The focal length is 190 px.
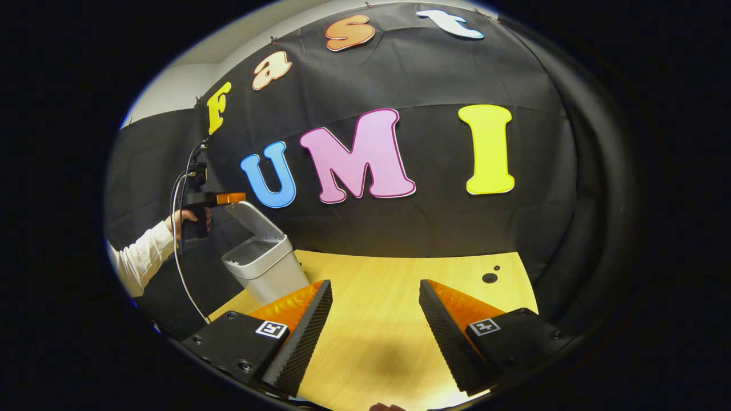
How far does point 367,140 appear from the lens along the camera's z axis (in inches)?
19.22

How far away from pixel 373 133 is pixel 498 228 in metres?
0.51

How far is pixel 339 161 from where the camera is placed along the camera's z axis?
54.8cm

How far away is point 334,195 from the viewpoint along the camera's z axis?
0.61 m

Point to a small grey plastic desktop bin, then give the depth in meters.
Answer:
(267, 273), 0.460 meters

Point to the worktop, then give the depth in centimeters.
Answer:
(388, 297), 50.3 centimeters

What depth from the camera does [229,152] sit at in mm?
678

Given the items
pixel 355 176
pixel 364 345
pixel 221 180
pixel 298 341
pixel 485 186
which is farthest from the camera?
pixel 221 180

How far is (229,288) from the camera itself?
0.80 metres

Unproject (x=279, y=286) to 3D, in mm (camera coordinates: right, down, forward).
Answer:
(-280, 278, 495)

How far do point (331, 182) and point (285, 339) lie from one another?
1.866 feet

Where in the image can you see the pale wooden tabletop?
[394, 319]

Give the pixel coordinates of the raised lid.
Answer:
(254, 219)

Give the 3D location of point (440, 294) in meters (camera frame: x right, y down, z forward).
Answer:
(0.052, 0.068, 0.110)

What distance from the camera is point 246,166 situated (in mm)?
683

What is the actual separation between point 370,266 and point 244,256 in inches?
18.61

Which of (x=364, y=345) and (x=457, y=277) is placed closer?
(x=364, y=345)

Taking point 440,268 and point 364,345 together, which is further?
point 440,268

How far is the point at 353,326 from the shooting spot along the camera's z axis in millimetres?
411

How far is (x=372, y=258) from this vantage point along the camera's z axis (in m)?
0.72

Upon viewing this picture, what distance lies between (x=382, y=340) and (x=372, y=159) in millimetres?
560
